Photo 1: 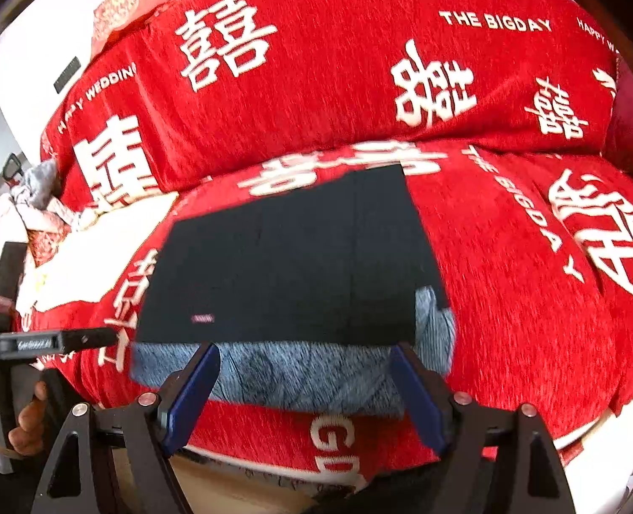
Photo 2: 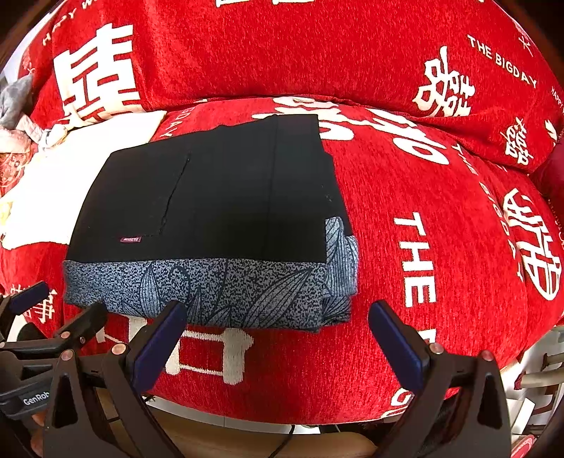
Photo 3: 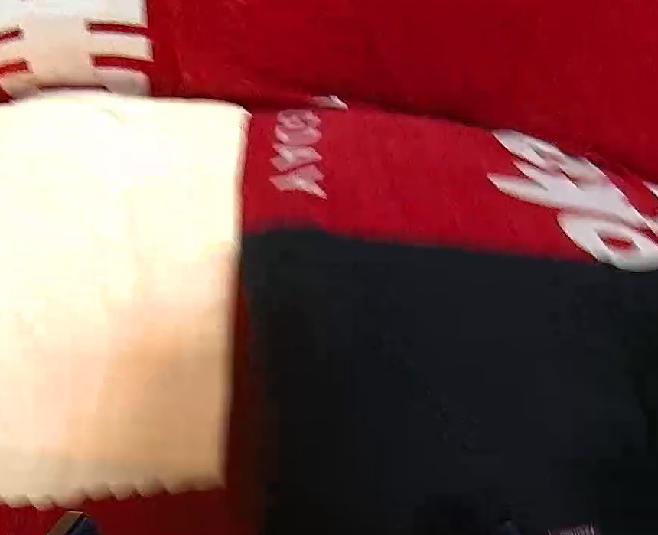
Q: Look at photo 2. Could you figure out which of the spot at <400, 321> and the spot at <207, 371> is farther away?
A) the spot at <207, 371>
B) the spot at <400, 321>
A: A) the spot at <207, 371>
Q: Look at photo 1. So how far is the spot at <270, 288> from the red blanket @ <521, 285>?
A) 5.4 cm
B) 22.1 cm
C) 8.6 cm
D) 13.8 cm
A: B) 22.1 cm
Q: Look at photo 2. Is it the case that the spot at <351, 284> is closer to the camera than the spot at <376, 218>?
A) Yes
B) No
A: A) Yes
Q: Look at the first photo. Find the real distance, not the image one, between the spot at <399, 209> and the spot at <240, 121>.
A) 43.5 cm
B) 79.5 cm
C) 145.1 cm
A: A) 43.5 cm
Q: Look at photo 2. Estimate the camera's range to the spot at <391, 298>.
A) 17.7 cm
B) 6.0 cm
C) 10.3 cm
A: A) 17.7 cm
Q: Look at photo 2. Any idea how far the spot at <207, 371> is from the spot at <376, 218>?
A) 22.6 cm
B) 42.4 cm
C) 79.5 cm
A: A) 22.6 cm
